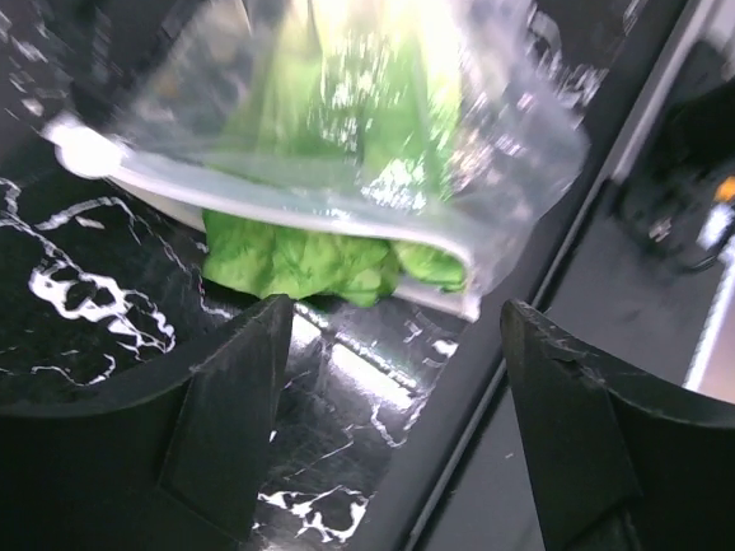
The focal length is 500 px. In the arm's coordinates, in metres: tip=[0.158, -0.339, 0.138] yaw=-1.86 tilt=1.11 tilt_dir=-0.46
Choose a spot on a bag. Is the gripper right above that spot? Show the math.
Bag: pixel (351, 112)
Going straight down, the gripper lands at: (320, 333)
Error right in the image ≈ -0.008 m (measured parallel to the ground, though from here the point appears right of the landing spot)
Error up in the image ≈ 0.085 m
Image right, in the arm's axes = (cos(yaw), sin(yaw)) = (cos(-1.86), sin(-1.86)) = (-0.285, -0.958)
Image up, in the arm's axes = (-sin(yaw), cos(yaw)) = (0.958, -0.285)
Move = error right × image right + error up × image up = -0.008 × (-0.285, -0.958) + 0.085 × (0.958, -0.285) = (0.084, -0.017) m
Goal = tip + move = (0.158, -0.339) + (0.084, -0.017) = (0.242, -0.356) m
Length of the move = √(0.084² + (-0.017)²) = 0.086 m
Lined up (within 0.02 m)? 0.086 ≥ 0.02, so no
